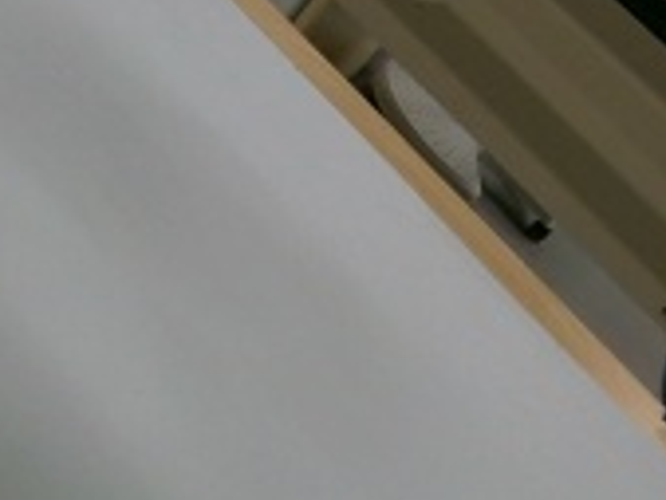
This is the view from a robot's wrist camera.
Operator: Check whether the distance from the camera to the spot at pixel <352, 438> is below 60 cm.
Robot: yes
